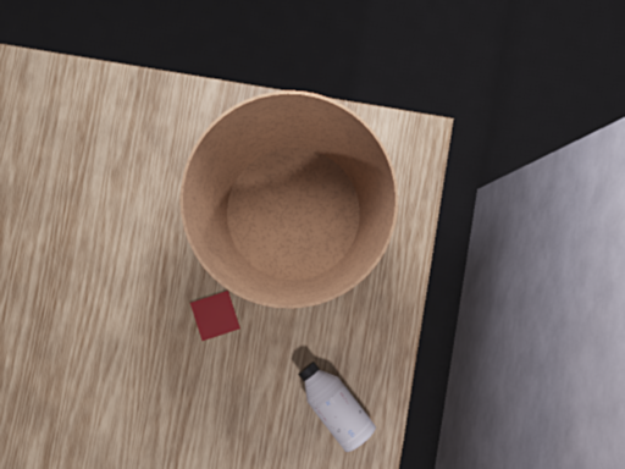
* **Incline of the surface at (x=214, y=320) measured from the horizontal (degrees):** 0°
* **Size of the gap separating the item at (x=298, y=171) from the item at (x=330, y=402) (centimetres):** 11.0 centimeters
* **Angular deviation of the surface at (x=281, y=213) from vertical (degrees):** 90°
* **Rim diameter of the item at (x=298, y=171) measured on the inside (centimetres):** 25.1 centimeters
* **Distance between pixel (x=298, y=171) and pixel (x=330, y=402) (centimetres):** 33.6 centimeters
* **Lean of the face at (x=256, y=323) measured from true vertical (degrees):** 90°
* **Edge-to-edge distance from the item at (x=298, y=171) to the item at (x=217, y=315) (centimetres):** 4.8 centimeters
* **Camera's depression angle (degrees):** 87°
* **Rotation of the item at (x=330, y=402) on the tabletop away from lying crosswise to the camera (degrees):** 52°
